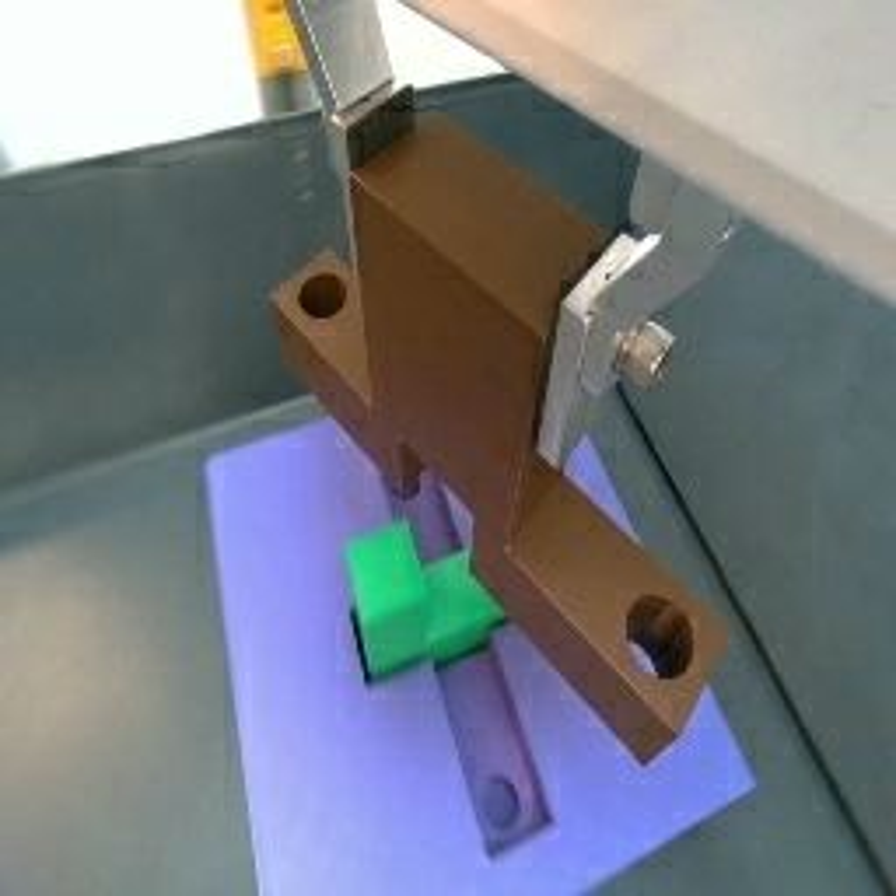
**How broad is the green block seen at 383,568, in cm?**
2.9 cm.

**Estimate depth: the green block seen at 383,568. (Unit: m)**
0.244 m.

